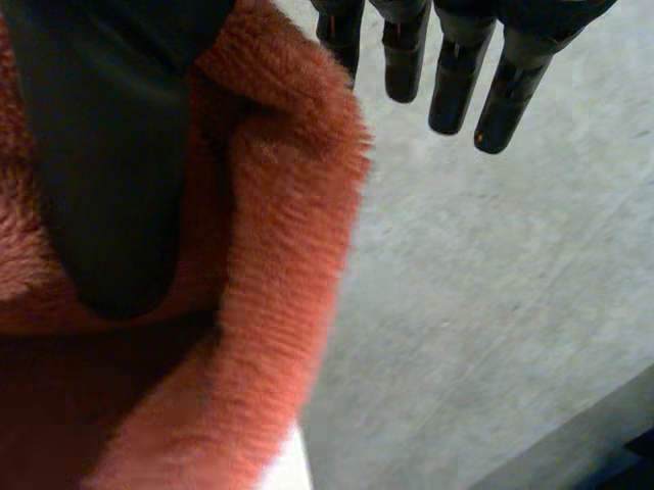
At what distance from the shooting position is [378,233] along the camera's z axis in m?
0.59

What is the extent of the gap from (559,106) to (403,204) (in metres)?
0.26

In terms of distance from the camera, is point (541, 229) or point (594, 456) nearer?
point (541, 229)

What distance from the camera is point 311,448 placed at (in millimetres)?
782

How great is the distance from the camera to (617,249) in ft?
2.29

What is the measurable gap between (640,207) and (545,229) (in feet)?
0.58

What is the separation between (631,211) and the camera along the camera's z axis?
2.188 ft

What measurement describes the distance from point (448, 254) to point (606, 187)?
277 millimetres

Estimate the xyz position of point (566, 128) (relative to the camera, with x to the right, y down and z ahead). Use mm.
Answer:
(350, -164, 574)

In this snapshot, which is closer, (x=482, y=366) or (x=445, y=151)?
(x=445, y=151)

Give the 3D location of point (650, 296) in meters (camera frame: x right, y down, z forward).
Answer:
(0.633, 0.106, 0.772)

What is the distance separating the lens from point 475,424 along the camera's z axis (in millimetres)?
846

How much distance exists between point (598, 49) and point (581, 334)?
0.53 meters

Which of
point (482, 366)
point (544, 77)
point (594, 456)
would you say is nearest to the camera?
point (544, 77)

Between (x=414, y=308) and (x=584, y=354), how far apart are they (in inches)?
16.70

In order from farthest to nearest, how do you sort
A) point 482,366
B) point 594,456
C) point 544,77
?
point 594,456 > point 482,366 > point 544,77

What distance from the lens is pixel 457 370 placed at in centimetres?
75.5

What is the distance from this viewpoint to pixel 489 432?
2.852 ft

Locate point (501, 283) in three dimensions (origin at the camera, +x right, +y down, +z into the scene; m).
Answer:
(0.302, 0.071, 0.681)

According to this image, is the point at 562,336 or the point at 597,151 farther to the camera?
the point at 562,336

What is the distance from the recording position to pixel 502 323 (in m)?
0.72

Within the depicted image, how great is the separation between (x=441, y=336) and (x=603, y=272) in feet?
1.04

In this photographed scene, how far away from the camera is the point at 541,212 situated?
63.1 centimetres
